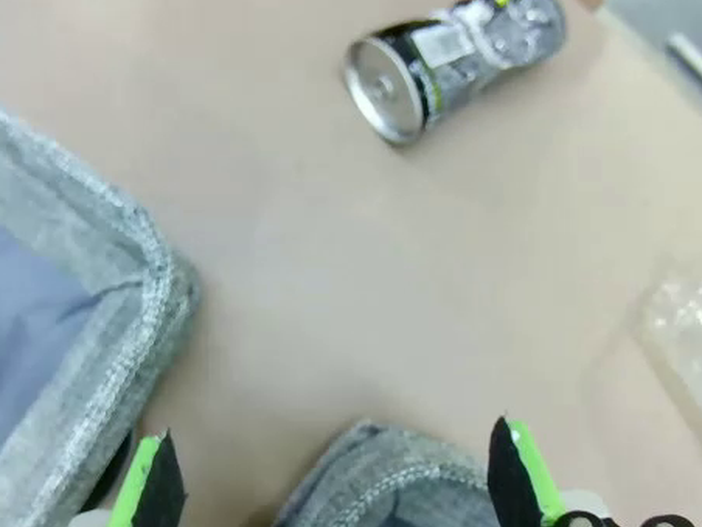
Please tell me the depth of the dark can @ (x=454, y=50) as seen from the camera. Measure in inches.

9.5 inches

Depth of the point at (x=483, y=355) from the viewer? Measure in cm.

26.6 centimetres

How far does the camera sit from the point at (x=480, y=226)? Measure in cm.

27.7 centimetres

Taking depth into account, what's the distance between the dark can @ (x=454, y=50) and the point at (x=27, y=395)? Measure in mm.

242 millimetres

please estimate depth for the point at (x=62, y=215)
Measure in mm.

222 millimetres

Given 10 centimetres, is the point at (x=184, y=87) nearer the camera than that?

No

